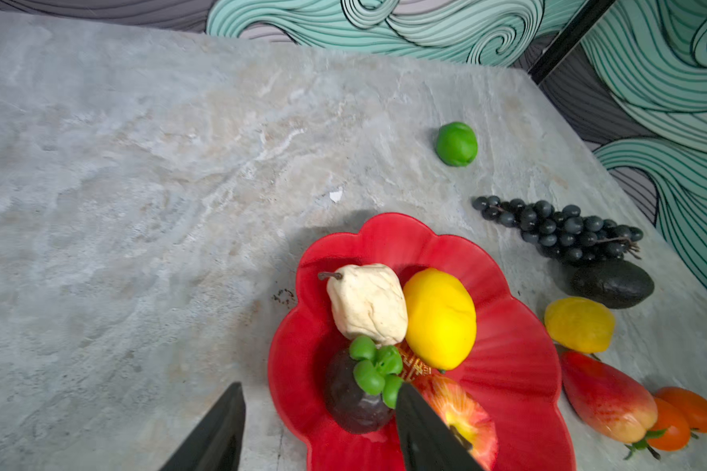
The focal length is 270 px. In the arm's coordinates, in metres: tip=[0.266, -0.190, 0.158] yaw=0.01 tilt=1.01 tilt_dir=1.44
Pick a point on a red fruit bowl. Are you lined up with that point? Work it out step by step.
Red fruit bowl: at (510, 373)
Going straight down, the gripper lands at: (284, 401)
Gap right in the image ≈ 0.213 m
Gap up in the image ≈ 0.020 m
Image right, in the arm's axes = (cos(yaw), sin(yaw)) = (cos(0.01), sin(0.01)) = (1.000, 0.010)
Image up, in the arm's axes = (-sin(yaw), cos(yaw)) = (-0.010, 1.000)
Move = gap right × image right + gap up × image up = 0.213 × (1.000, 0.010) + 0.020 × (-0.010, 1.000) = (0.213, 0.022) m
Goal = tip + move = (0.266, -0.190) + (0.213, 0.022) = (0.479, -0.168) m
Length of the move = √(0.213² + 0.022²) = 0.214 m
Lined up (within 0.02 m)? 0.214 ≥ 0.02, so no
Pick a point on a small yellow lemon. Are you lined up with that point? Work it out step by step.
Small yellow lemon: at (579, 320)
Going straight down, the gripper lands at: (284, 401)
Gap right in the image ≈ 0.302 m
Gap up in the image ≈ 0.066 m
Image right, in the arm's axes = (cos(yaw), sin(yaw)) = (cos(0.01), sin(0.01)) = (1.000, 0.010)
Image up, in the arm's axes = (-sin(yaw), cos(yaw)) = (-0.010, 1.000)
Move = gap right × image right + gap up × image up = 0.302 × (1.000, 0.010) + 0.066 × (-0.010, 1.000) = (0.301, 0.069) m
Goal = tip + move = (0.266, -0.190) + (0.301, 0.069) = (0.567, -0.121) m
Length of the move = √(0.301² + 0.069²) = 0.309 m
Lined up (within 0.02 m)? 0.309 ≥ 0.02, so no
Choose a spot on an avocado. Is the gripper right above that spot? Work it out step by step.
Avocado: at (616, 283)
Going straight down, the gripper lands at: (284, 401)
Gap right in the image ≈ 0.374 m
Gap up in the image ≈ 0.106 m
Image right, in the arm's axes = (cos(yaw), sin(yaw)) = (cos(0.01), sin(0.01)) = (1.000, 0.010)
Image up, in the arm's axes = (-sin(yaw), cos(yaw)) = (-0.010, 1.000)
Move = gap right × image right + gap up × image up = 0.374 × (1.000, 0.010) + 0.106 × (-0.010, 1.000) = (0.373, 0.110) m
Goal = tip + move = (0.266, -0.190) + (0.373, 0.110) = (0.639, -0.080) m
Length of the move = √(0.373² + 0.110²) = 0.389 m
Lined up (within 0.02 m)? 0.389 ≥ 0.02, so no
